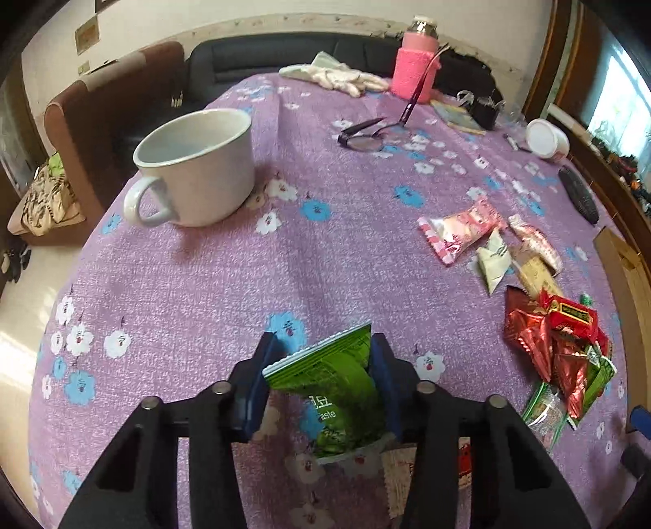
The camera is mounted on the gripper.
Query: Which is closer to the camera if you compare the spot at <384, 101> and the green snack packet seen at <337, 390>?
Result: Closer: the green snack packet seen at <337, 390>
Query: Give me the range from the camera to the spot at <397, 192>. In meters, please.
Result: It's about 0.203 meters away.
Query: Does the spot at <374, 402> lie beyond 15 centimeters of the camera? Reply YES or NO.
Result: NO
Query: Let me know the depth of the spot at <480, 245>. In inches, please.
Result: Approximately 7.0 inches.
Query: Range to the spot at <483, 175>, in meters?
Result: It's roughly 0.236 meters from the lens.
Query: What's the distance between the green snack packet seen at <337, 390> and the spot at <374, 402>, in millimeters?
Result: I'd say 16 millimeters.
